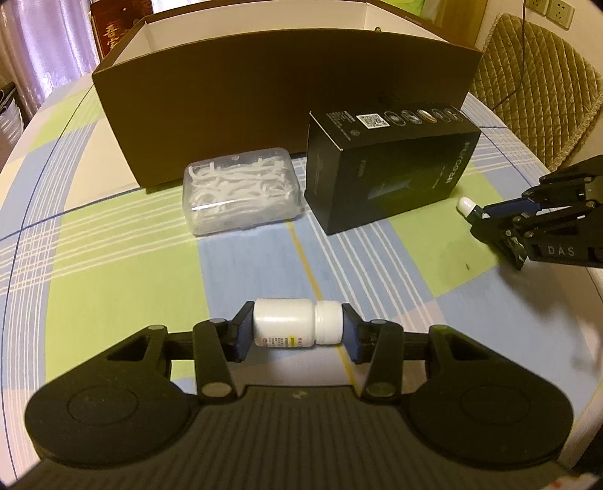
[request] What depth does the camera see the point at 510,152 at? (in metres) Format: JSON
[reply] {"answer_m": 0.289}
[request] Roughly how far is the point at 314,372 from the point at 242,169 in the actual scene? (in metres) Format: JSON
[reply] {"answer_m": 0.153}
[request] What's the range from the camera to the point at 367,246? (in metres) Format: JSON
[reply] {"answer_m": 0.200}
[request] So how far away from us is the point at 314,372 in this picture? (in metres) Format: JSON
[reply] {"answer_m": 0.150}
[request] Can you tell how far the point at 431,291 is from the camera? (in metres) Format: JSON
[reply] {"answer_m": 0.181}
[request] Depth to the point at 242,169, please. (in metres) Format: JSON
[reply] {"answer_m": 0.208}
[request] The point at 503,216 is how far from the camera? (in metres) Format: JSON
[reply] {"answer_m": 0.174}
